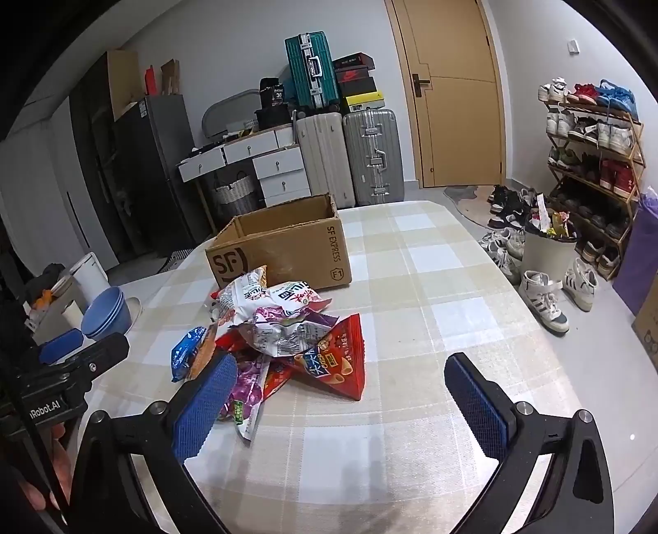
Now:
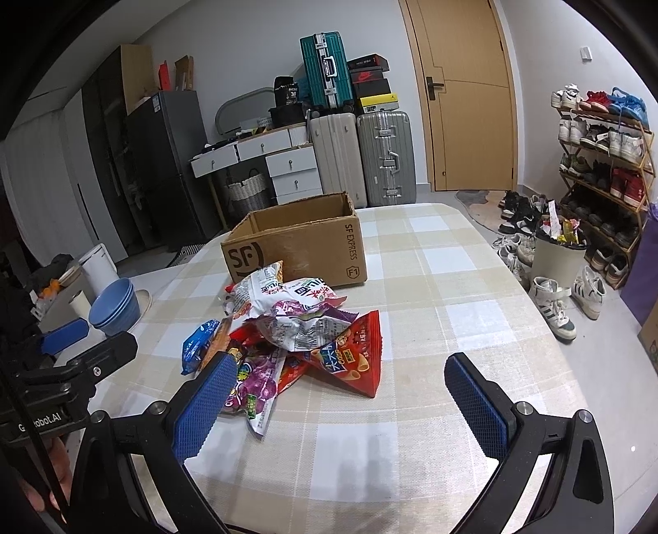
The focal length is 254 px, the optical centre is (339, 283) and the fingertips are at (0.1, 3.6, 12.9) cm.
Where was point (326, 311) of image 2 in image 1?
[307, 316]
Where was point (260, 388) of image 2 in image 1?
[247, 394]
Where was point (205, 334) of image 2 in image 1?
[192, 342]
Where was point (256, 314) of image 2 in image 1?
[240, 320]
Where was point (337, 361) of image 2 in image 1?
[320, 365]
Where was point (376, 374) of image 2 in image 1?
[360, 377]
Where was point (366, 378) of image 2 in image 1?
[350, 381]
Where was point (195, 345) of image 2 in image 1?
[183, 352]
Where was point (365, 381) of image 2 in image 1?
[349, 384]
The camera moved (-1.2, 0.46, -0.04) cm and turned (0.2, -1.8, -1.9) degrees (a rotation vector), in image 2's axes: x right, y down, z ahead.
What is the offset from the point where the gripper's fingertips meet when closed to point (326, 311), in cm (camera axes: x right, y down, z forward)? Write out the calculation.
Same point in image 1: (307, 316)
Lens distortion: small
Corrected for the turn = (307, 316) rotated by (-0.2, 1.8, 1.9) degrees = (314, 316)
Parallax in x = 314 − 326 = -12 px
Pixels from centre = 314 − 339 = -25 px
Depth = (focal length × move right − pixels from centre × move ahead) ÷ parallax = (254 × (-1.2) − (-25) × (-0.04)) ÷ (-12) = (-304.8 − 1) ÷ (-12) = -305.8 ÷ (-12) = 25.5 cm
Right of the camera = (x − centre x) × depth ÷ focal length = (326 − 339) × 25.5 ÷ 254 = -1.3 cm
Down from the camera = (y − centre y) × depth ÷ focal length = (311 − 283) × 25.5 ÷ 254 = 2.8 cm
From the fingertips = (right, down, depth) − fingertips = (-1.3, 2.8, 25.5) − (0.1, 3.6, 12.9) = (-1.4, -0.8, 12.6) cm
Would the fingertips close on that exact spot? no
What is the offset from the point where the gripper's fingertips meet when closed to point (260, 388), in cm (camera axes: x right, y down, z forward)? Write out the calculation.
Same point in image 1: (247, 394)
Lens distortion: too large to triangulate
Depth by eye ≈ 23.2 cm
Right of the camera ≈ -7.9 cm
Down from the camera ≈ 10.6 cm
From the fingertips = (right, down, depth) − fingertips = (-7.9, 10.6, 23.2) − (0.1, 3.6, 12.9) = (-8.0, 7.0, 10.3) cm
Would the fingertips close on that exact spot? no
